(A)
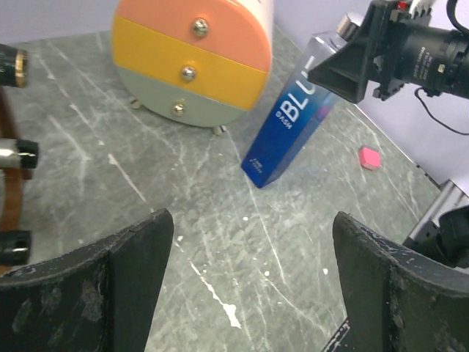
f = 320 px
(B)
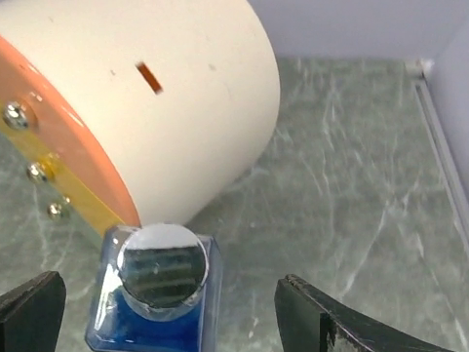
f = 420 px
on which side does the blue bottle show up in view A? right
